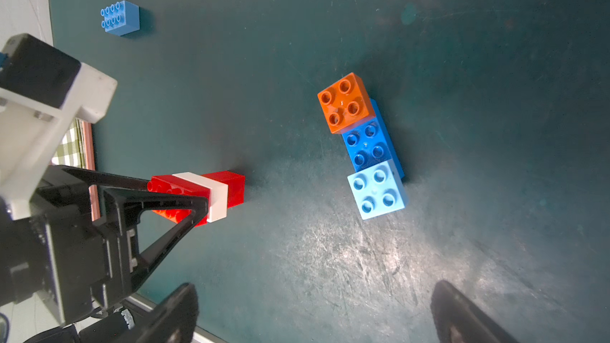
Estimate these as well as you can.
- the orange brick near (345, 103) lateral side relative to the gripper: Right
- the light-blue brick near (376, 189) left-right relation to gripper: Right
- Cam view up-or-down from the gripper axis for the orange brick near (345, 103): Up
- gripper advance to level with the orange brick near (345, 103): 12 cm
